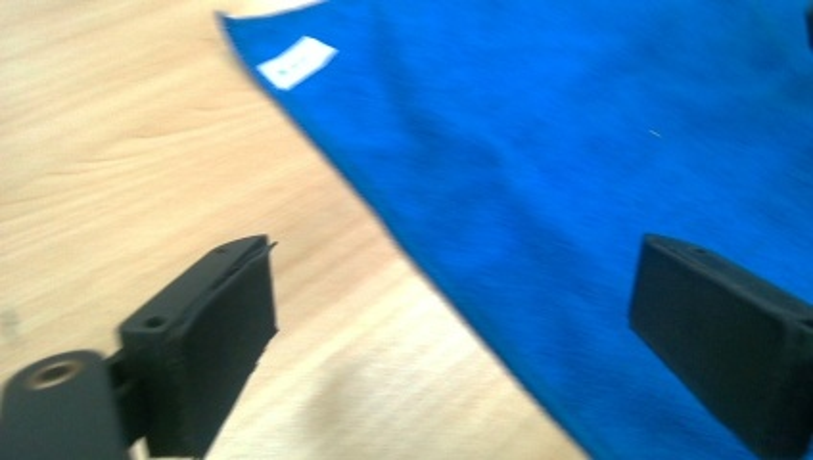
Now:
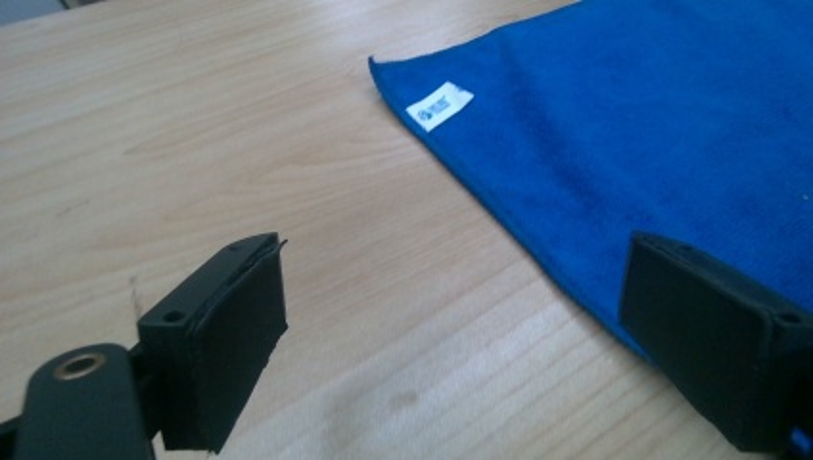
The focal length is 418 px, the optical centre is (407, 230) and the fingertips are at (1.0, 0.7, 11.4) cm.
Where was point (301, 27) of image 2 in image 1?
out of view
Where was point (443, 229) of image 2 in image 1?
[289, 193]
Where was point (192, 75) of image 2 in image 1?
[29, 47]
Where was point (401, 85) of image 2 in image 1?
[258, 42]
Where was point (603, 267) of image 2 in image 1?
[450, 219]
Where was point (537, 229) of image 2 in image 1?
[385, 185]
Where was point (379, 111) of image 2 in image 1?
[234, 73]
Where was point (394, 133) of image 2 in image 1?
[248, 97]
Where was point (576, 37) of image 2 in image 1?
out of view
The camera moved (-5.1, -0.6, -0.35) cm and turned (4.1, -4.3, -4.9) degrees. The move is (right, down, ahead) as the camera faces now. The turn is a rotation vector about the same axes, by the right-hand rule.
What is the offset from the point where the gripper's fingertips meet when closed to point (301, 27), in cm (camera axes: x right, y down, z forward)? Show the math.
Same point in image 1: out of view, so can't triangulate
Depth by eye ≈ 28.1 cm
Right of the camera = (x - centre x) * depth / focal length = (301 - 407) * 28.1 / 418 = -7.1 cm
Down from the camera = (y - centre y) * depth / focal length = (27 - 230) * 28.1 / 418 = -13.6 cm
From the fingertips = (right, down, depth) - fingertips = (-7.1, -13.6, 28.1) - (1.0, 0.7, 11.4) = (-8.1, -14.3, 16.7) cm
Would the fingertips close on that exact spot? no
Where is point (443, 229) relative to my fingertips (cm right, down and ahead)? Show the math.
Same point in image 1: (289, 193)
Lens distortion: small
Without the rotation = (289, 193) rotated by (-4.1, 4.3, 4.9) degrees = (325, 215)
Shift in x = 325 - 443 = -118 px
Pixels from centre = 325 - 407 = -82 px
Depth = (focal length * move right - pixels from centre * move ahead) / shift = (418 * (-5.1) - (-82) * (-0.35)) / (-118) = (-2131.8 - 28.7) / (-118) = -2160.5 / (-118) = 18.3 cm
Right of the camera = (x - centre x) * depth / focal length = (443 - 407) * 18.3 / 418 = 1.6 cm
Down from the camera = (y - centre y) * depth / focal length = (229 - 230) * 18.3 / 418 = 0.0 cm
From the fingertips = (right, down, depth) - fingertips = (1.6, 0.0, 18.3) - (1.0, 0.7, 11.4) = (0.6, -0.7, 6.9) cm
Would the fingertips close on that exact spot? no
